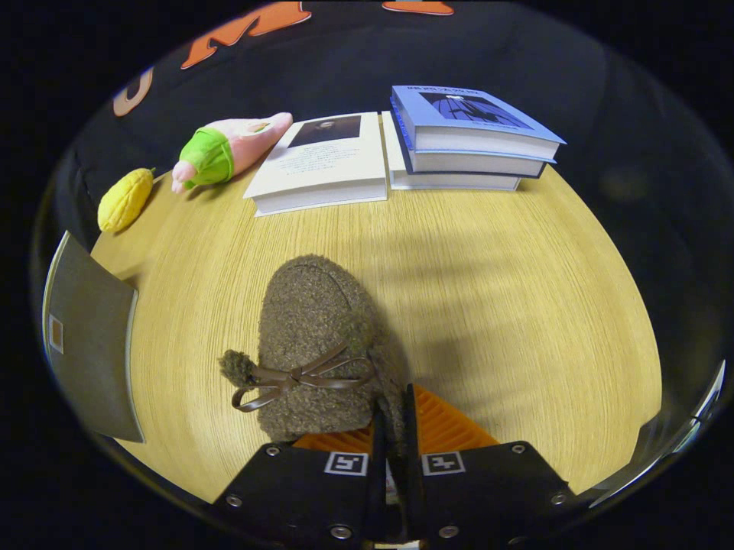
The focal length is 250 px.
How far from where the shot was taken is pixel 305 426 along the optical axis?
90 millimetres

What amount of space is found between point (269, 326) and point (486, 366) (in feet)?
0.52

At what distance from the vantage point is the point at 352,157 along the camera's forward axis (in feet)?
0.91

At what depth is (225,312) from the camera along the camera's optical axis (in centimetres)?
22.1

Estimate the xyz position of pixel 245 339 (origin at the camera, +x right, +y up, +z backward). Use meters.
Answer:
(-0.113, -0.065, -0.203)

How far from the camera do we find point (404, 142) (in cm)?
28.4

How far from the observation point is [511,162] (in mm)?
215

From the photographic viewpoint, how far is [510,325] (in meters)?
0.18

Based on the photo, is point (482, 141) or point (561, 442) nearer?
point (561, 442)

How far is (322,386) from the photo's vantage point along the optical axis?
10.5cm

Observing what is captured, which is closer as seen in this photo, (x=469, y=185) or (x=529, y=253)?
(x=529, y=253)

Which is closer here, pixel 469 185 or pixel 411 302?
pixel 411 302

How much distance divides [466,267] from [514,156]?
150 mm

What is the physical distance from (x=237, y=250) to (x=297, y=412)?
228 mm

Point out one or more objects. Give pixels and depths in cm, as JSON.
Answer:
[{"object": "books", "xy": [470, 137], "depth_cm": 19.1}, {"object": "fuzzy brown shoe", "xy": [317, 344], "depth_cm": 12.4}]

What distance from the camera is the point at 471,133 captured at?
18.5 cm

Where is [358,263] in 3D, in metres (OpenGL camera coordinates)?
(-0.008, 0.012, -0.229)

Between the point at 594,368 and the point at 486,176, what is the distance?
0.861 feet
